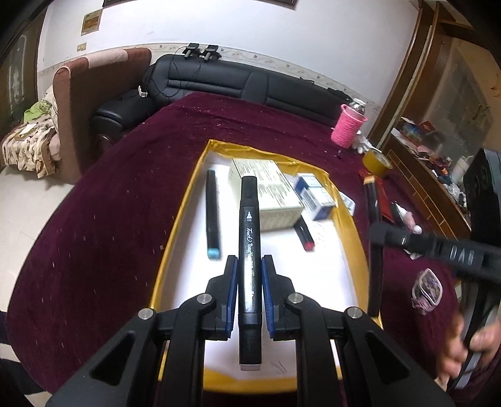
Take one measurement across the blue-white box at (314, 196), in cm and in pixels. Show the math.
Real span: about 8.5 cm
Edges: (301, 173), (327, 218)
Span in the image = sqrt((327 - 301)^2 + (218 - 173)^2) = 52 px
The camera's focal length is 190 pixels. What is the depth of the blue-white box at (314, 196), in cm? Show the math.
Depth = focal length * real span / span in the image = 190 * 8.5 / 52 = 31.1 cm
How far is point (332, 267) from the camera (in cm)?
23.8
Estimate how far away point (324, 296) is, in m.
0.205
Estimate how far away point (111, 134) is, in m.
0.953
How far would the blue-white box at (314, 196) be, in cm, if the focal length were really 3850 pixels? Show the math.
Depth = focal length * real span / span in the image = 3850 * 8.5 / 52 = 629.3 cm
